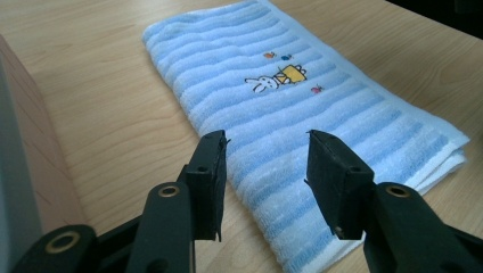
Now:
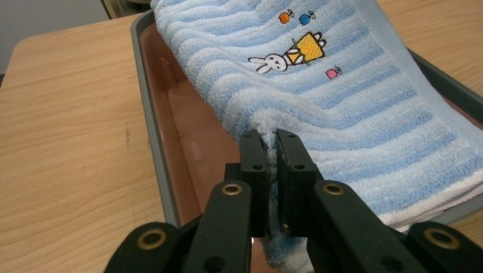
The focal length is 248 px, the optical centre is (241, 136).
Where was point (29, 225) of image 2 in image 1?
out of view
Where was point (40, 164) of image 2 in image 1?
out of view
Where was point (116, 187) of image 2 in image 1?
out of view
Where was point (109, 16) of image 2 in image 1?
out of view
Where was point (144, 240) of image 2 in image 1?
on the gripper
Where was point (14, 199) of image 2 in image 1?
out of view
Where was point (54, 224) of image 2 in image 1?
out of view
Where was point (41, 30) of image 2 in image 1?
out of view
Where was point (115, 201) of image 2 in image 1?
out of view
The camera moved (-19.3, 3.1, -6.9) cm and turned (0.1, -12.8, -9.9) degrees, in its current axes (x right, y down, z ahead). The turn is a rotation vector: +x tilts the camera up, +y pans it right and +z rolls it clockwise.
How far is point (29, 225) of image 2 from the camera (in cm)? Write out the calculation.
Same point in image 1: out of view, so can't triangulate
Depth by eye ~ 20.6 cm
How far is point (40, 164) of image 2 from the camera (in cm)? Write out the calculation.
Same point in image 1: out of view, so can't triangulate
Depth by eye ~ 24.4 cm
